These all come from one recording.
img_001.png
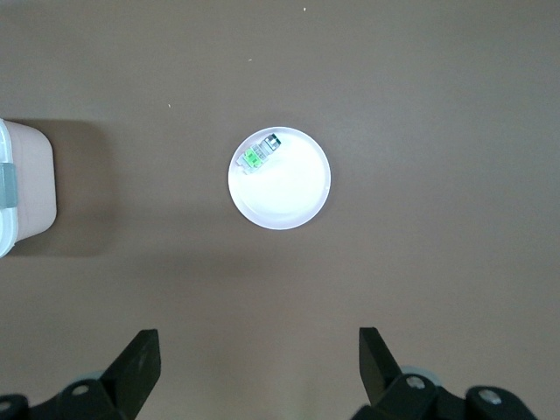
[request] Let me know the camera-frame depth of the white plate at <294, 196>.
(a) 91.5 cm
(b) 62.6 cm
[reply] b
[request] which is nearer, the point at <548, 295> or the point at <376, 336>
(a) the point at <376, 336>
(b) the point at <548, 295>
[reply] a
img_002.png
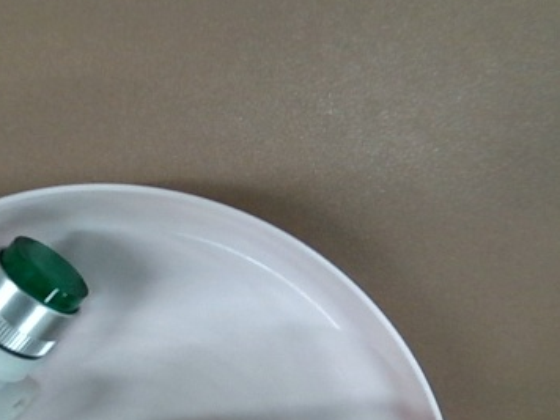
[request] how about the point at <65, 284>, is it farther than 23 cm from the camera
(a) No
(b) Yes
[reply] a
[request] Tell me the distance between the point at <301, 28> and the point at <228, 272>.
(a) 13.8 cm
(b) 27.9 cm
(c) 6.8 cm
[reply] c
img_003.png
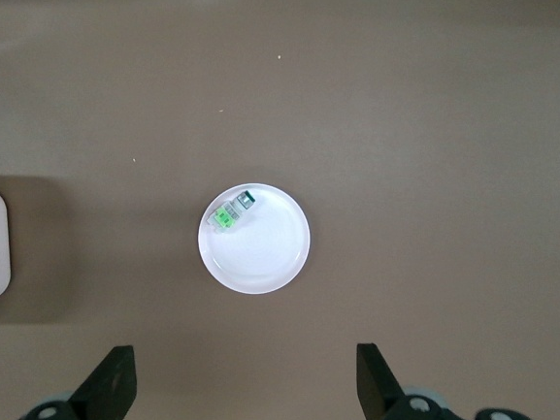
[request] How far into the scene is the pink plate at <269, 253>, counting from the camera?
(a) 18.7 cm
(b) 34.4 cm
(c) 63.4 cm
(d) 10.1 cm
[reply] c
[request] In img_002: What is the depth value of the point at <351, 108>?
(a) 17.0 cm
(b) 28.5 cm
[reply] a
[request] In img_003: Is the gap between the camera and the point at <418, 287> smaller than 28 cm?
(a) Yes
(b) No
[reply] b
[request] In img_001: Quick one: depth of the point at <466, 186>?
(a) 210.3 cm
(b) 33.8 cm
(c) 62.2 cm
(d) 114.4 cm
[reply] c
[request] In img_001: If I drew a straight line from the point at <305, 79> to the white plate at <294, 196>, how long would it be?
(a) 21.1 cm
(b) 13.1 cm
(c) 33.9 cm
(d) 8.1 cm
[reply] a
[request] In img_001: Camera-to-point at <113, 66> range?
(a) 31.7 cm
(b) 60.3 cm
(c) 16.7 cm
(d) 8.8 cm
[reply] b
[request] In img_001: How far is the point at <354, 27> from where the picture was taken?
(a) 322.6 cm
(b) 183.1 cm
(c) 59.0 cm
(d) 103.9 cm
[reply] c
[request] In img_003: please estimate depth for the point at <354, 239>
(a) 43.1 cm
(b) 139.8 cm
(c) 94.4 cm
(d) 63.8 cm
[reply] d
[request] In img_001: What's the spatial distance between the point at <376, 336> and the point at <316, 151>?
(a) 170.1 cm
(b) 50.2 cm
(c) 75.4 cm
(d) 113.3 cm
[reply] b
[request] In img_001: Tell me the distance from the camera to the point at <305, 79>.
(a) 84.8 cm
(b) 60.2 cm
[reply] b
